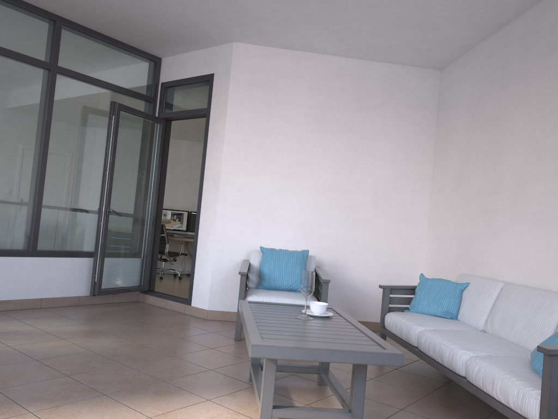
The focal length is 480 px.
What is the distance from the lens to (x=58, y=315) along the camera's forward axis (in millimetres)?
4533

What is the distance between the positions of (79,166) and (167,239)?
373cm

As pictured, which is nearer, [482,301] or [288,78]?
[482,301]

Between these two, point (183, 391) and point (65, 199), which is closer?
point (183, 391)

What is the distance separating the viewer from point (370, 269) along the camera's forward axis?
5.18m

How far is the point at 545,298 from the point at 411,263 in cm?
224

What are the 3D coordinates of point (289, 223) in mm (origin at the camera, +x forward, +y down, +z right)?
(5087, 152, 106)

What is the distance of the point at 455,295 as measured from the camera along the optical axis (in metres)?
3.85

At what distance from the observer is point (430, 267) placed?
512 centimetres

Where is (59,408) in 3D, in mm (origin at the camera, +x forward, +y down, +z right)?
(2417, 993, -1097)

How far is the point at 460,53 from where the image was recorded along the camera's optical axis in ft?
15.8

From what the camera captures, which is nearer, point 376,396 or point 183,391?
point 183,391

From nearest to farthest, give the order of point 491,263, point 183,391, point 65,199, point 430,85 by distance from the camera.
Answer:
point 183,391 < point 491,263 < point 65,199 < point 430,85

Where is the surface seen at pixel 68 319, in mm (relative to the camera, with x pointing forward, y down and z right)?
(4393, 998, -1915)

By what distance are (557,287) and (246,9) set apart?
331cm

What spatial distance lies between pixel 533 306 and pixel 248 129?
10.3ft

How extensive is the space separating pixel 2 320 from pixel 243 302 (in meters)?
2.30

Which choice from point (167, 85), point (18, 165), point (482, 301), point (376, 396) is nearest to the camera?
point (376, 396)

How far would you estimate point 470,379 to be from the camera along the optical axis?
2.64 meters

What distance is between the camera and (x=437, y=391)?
3.26 metres

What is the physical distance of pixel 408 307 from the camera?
13.6 feet

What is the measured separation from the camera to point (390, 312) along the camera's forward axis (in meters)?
4.04

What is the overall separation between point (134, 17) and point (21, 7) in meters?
1.04
